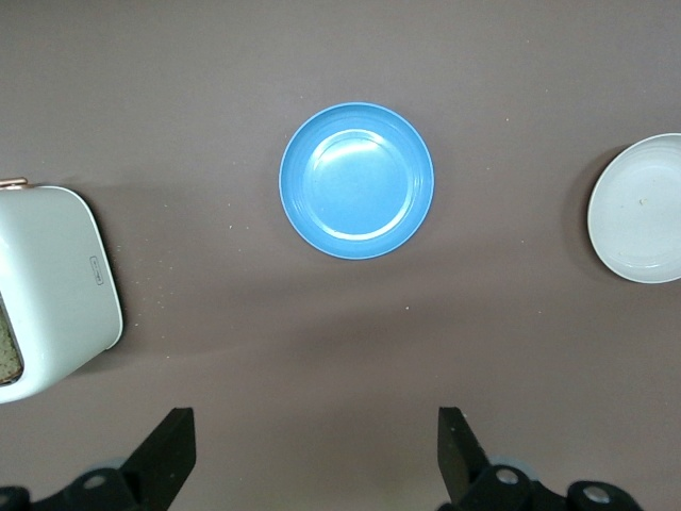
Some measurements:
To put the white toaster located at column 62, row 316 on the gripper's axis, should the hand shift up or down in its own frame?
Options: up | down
down
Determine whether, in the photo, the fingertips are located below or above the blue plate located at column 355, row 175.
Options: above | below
below
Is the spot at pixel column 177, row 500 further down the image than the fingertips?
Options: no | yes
yes
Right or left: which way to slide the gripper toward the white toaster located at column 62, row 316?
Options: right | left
left
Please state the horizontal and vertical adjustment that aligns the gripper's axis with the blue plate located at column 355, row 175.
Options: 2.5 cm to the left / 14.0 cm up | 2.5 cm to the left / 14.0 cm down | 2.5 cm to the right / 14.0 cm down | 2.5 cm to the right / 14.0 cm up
2.5 cm to the right / 14.0 cm up
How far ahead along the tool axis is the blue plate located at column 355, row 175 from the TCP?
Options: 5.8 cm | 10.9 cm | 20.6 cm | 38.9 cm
38.9 cm
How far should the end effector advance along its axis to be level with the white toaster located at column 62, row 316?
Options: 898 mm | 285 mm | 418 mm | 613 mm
285 mm
